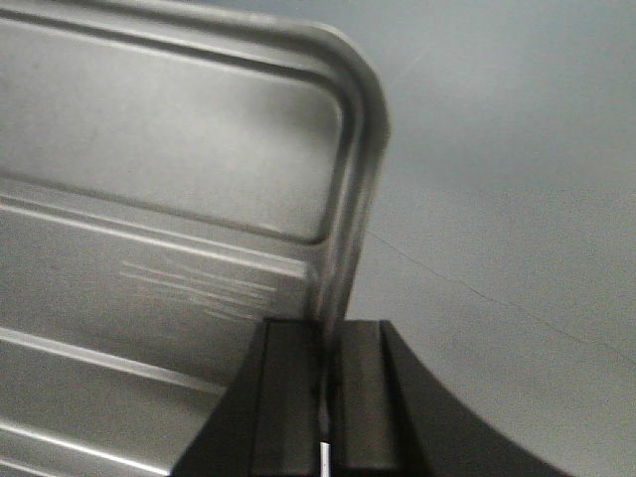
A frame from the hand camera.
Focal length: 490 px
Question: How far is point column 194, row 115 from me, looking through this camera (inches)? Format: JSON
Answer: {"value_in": 4.5}

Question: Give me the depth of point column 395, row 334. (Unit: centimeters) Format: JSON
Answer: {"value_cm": 10.4}

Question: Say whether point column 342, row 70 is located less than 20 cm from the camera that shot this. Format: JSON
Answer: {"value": true}

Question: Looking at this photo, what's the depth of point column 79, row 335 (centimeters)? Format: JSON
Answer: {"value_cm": 13.4}

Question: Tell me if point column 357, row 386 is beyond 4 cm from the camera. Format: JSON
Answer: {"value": true}

